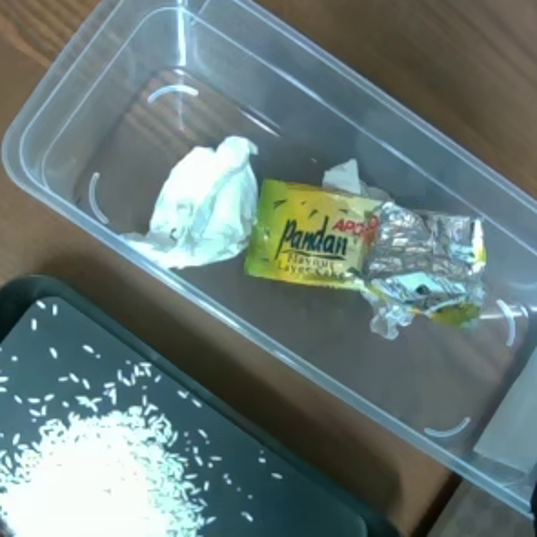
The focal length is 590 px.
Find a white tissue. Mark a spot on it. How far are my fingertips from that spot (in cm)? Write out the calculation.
Where the fingertips would meet: at (249, 499), depth ≈ 9.5 cm
White tissue: at (204, 206), depth ≈ 32.6 cm
Forward = object depth − fingertip depth = 32.6 − 9.5 = 23.1 cm
Right of the fingertips ≈ -2.7 cm
Down from the fingertips ≈ -8.0 cm
Straight-line distance = √(forward² + right² + down²) = √(23.1² + (-2.7)² + (-8.0)²) = 24.6 cm
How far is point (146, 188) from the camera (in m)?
0.36
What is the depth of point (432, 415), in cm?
37.8
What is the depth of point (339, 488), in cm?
35.8
